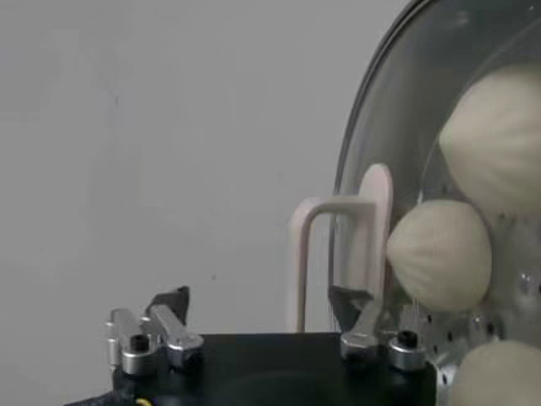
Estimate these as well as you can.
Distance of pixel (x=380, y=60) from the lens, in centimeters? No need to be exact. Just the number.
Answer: 26
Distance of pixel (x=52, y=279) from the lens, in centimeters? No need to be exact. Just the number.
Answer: 52
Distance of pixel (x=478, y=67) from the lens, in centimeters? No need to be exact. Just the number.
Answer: 25
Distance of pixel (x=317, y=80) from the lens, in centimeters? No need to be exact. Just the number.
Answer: 53
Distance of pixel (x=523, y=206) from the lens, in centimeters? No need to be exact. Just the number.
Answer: 21
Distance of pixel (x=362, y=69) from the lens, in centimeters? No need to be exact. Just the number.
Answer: 54
